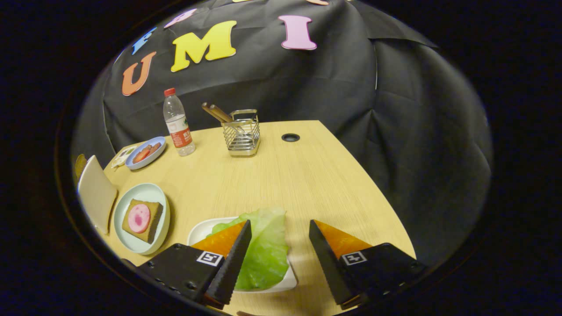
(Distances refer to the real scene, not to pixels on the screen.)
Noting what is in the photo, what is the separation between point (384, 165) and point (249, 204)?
684mm

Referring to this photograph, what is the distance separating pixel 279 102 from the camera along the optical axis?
0.628m

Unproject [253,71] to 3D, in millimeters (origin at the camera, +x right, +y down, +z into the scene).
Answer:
(-142, -462, 502)

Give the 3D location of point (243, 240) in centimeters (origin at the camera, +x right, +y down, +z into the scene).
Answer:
(-3.9, 8.6, 10.9)

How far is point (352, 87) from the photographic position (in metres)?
0.575

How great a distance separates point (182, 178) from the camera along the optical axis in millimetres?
275

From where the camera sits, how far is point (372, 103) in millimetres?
622

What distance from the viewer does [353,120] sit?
70.6cm

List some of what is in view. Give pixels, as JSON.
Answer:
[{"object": "white tray", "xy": [287, 281]}]

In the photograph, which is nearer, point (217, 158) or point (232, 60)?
point (217, 158)

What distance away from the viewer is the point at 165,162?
0.330 meters

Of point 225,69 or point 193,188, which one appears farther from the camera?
point 225,69

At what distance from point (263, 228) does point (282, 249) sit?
42 millimetres

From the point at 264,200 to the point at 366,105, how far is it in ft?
2.516

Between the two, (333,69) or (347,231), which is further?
(333,69)

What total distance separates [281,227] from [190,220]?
0.159 meters

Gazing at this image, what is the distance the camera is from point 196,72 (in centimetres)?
42.9

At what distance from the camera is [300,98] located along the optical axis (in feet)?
2.048
